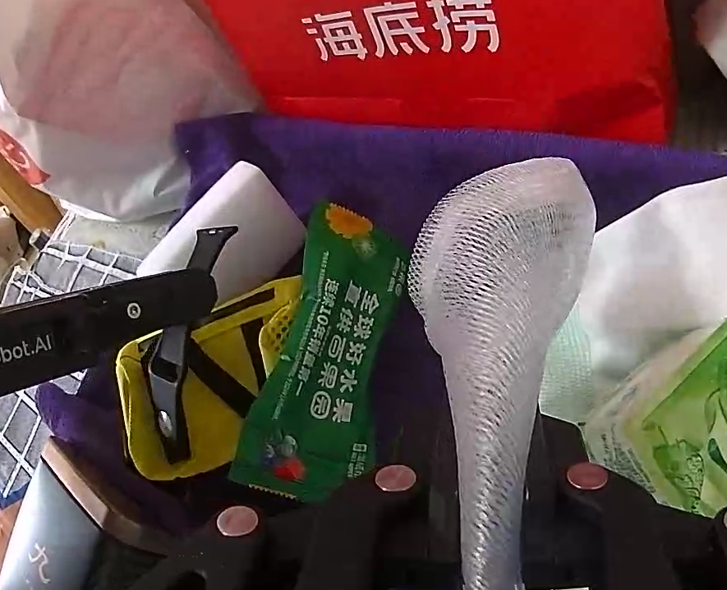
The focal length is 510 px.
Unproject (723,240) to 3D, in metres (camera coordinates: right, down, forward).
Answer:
(0.110, -0.016, 0.127)

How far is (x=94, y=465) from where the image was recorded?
0.193 metres

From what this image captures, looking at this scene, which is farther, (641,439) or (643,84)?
(643,84)

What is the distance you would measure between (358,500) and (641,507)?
0.046 meters

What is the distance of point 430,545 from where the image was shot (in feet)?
0.245

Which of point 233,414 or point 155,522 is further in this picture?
point 233,414

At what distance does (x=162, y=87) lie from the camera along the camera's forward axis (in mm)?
277

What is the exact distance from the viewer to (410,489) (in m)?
0.082

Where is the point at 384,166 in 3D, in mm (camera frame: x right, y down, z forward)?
(9, -65, 253)

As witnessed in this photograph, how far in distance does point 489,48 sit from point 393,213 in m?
0.096

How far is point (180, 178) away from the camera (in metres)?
0.310

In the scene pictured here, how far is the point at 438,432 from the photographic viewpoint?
0.096 m

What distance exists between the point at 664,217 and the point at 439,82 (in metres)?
0.123

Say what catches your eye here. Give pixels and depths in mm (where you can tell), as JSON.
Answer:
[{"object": "white cloth", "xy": [681, 249], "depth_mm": 133}, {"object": "white mesh sleeve", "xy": [499, 265]}, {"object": "green tissue pack", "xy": [706, 429], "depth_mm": 109}, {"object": "dark box", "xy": [39, 560]}, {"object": "green sachet", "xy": [328, 347], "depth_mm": 202}]

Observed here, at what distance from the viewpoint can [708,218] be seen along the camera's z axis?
130 mm

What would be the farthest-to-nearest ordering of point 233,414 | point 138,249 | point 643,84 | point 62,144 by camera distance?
point 138,249
point 62,144
point 233,414
point 643,84

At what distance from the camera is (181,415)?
7.88 inches

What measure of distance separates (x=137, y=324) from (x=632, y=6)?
0.206m
